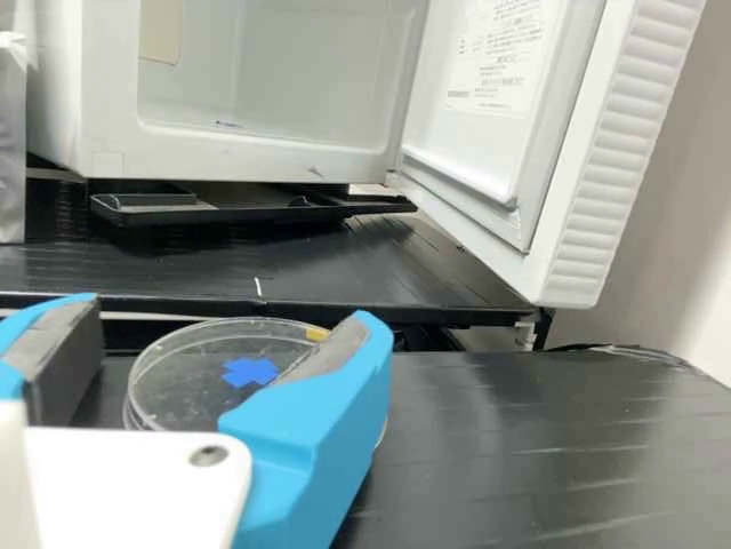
Input: What's the length of the vector from the printed sheet at (501,52) to pixel (680,49)? Roughly is fine.
Output: About 0.13 meters
Input: In terms of distance from the camera, does the printed sheet at (501,52) exceed the open white door at (617,150)? Reply YES or NO.
Output: YES
Input: which is nearer, pixel (197,122) or pixel (392,502)
Output: Pixel (392,502)
Input: Is pixel (342,221) set back farther from the camera than pixel (88,41)? Reply YES or NO.
Output: YES
Input: If I'm looking through this camera, how far away is pixel (521,130)? Roughly is fine.
Output: About 0.28 meters
Input: Which is nearer in depth, pixel (434,141) or pixel (680,49)?
Output: Pixel (680,49)
